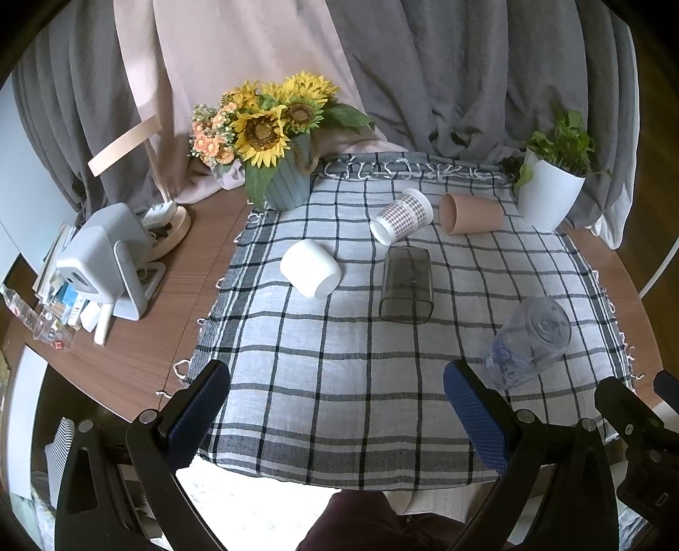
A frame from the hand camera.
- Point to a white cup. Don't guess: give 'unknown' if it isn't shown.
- 310,273
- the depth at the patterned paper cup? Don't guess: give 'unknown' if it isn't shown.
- 39.1 cm
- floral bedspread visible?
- no
